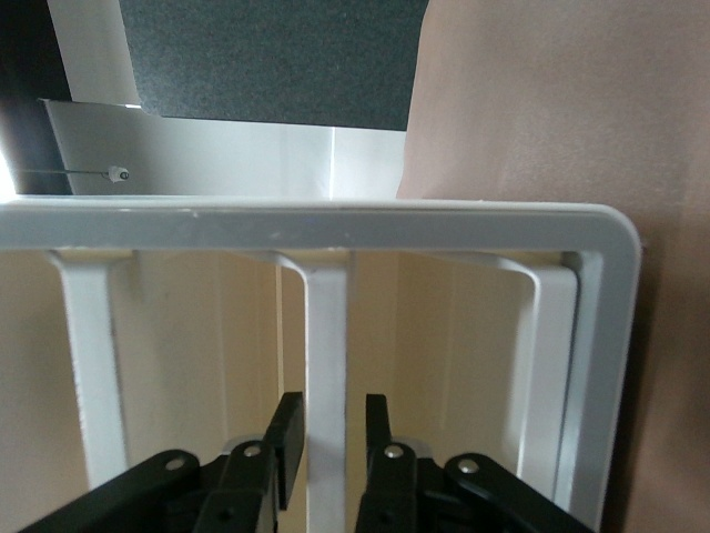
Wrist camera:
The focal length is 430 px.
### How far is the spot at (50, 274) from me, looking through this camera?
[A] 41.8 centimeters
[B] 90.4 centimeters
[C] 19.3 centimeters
[C] 19.3 centimeters

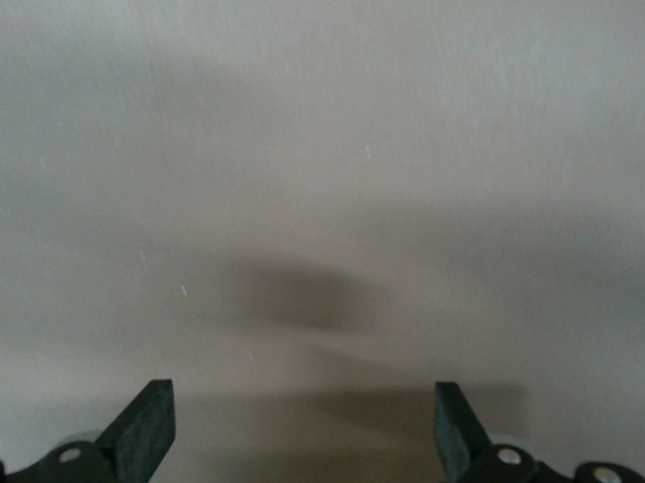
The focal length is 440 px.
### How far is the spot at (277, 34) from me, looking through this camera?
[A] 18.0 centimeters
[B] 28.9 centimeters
[A] 18.0 centimeters

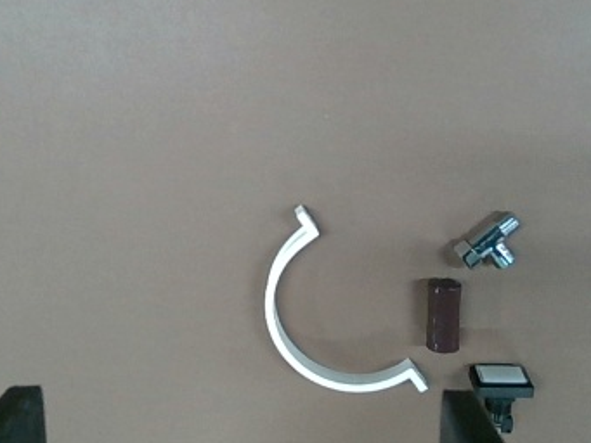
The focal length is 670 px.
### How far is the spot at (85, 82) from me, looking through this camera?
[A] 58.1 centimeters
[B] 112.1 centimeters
[A] 58.1 centimeters

